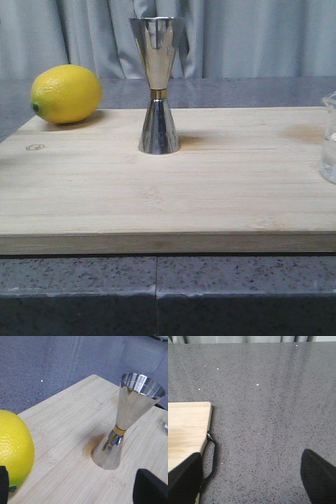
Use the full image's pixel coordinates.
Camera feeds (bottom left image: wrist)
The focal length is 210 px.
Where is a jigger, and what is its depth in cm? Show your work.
Location: (124, 426)
Opposite edges: (93, 461), (148, 377)
Apparent span = sqrt((148 - 93)^2 + (461 - 377)^2) = 100 px
Real span ≈ 12.2 cm
Distance from the camera = focal length * real span / apparent span = 210 * 12.2 / 100 = 25.6 cm
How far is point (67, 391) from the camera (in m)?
0.397
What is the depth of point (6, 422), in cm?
20.0
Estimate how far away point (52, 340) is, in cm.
64.4
